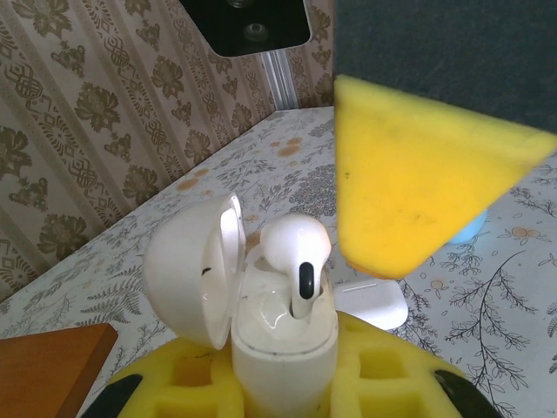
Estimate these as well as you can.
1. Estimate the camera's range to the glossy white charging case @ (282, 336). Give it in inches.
Somewhere near 2.3 in.
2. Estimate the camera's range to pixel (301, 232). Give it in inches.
Somewhere near 2.9 in.
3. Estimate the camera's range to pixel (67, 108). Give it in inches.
Somewhere near 18.6 in.
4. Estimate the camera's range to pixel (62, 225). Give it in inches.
Somewhere near 18.9 in.
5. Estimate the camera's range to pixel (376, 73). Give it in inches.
Somewhere near 2.0 in.
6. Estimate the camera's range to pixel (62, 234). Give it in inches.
Somewhere near 19.0 in.
